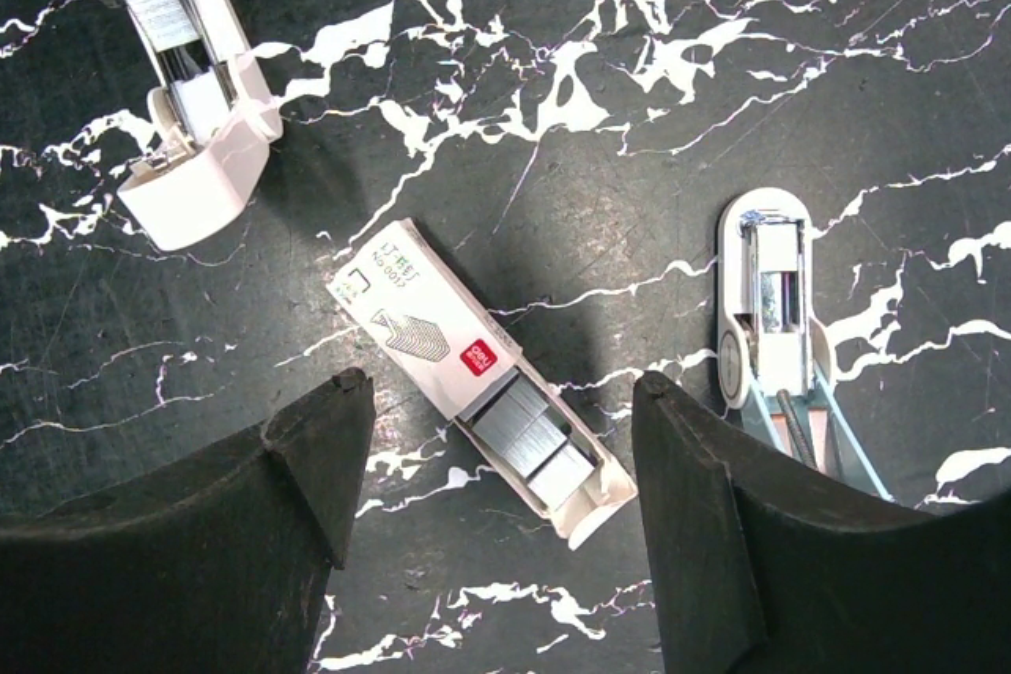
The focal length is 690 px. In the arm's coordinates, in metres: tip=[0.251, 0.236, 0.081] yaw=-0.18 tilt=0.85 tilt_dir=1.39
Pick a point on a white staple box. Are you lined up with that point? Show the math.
White staple box: pixel (471, 375)
Going straight down, the gripper lands at: (503, 360)
Offset right in the image ≈ -0.009 m
Offset up in the image ≈ -0.004 m
Image right, in the arm's axes = (cos(yaw), sin(yaw)) = (cos(-0.18), sin(-0.18)) = (0.984, -0.179)
Image up, in the arm's axes = (-sin(yaw), cos(yaw)) = (0.179, 0.984)
Move = offset right * image right + offset up * image up = -0.009 * (0.984, -0.179) + (-0.004) * (0.179, 0.984) = (-0.010, -0.002) m
Goal = tip + move = (0.251, 0.236) + (-0.010, -0.002) = (0.241, 0.234) m
Length of the move = sqrt((-0.010)^2 + (-0.002)^2) = 0.010 m
Lined up (within 0.02 m)? 0.010 < 0.02, so yes
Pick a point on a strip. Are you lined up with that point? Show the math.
Strip: pixel (159, 0)
Going straight down, the gripper lands at: (503, 360)
Offset right in the image ≈ -0.090 m
Offset up in the image ≈ 0.097 m
Image right, in the arm's axes = (cos(yaw), sin(yaw)) = (cos(-0.18), sin(-0.18)) = (0.984, -0.179)
Image up, in the arm's axes = (-sin(yaw), cos(yaw)) = (0.179, 0.984)
Move = offset right * image right + offset up * image up = -0.090 * (0.984, -0.179) + 0.097 * (0.179, 0.984) = (-0.071, 0.112) m
Goal = tip + move = (0.251, 0.236) + (-0.071, 0.112) = (0.180, 0.348) m
Length of the move = sqrt((-0.071)^2 + 0.112^2) = 0.133 m
Lined up (within 0.02 m)? 0.133 >= 0.02, so no
